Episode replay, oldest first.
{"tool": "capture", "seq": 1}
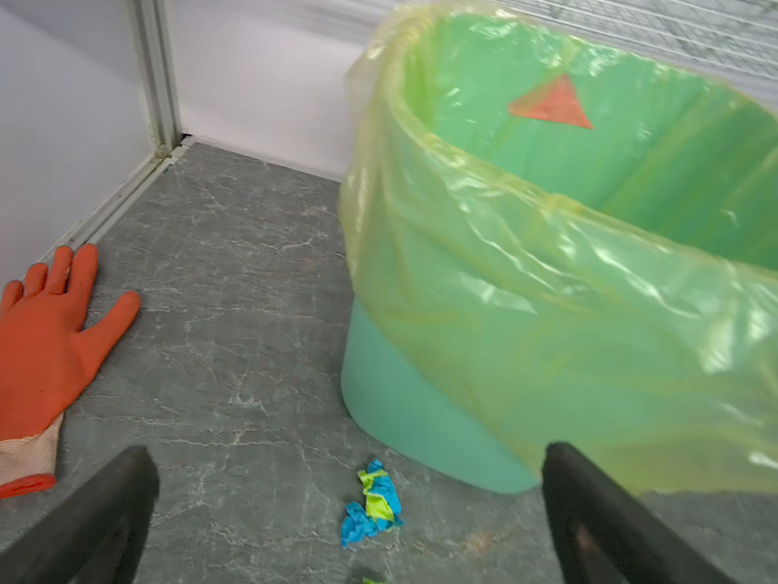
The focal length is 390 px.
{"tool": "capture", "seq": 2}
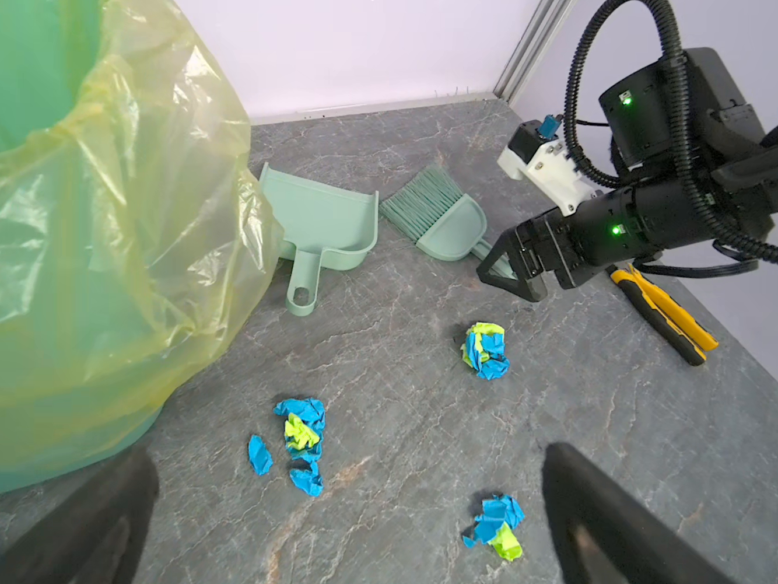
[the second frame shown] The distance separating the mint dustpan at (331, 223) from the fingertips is 377 mm.
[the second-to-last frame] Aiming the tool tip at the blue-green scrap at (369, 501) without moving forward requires 24 mm to the right and 204 mm down.
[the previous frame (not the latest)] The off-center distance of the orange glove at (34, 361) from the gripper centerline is 244 mm to the left.
